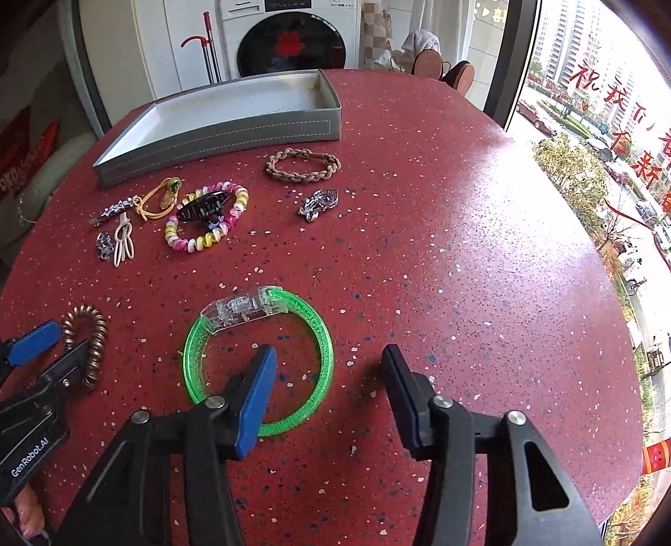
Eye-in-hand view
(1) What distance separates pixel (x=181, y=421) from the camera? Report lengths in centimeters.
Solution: 6.4
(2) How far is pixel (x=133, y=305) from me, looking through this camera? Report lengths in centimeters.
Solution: 13.7
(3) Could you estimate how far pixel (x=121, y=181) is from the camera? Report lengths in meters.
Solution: 0.217
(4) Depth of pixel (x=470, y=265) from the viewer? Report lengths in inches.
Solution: 6.3
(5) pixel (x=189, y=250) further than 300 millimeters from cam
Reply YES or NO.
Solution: NO
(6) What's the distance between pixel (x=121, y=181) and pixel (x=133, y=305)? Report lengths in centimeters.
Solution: 19.0
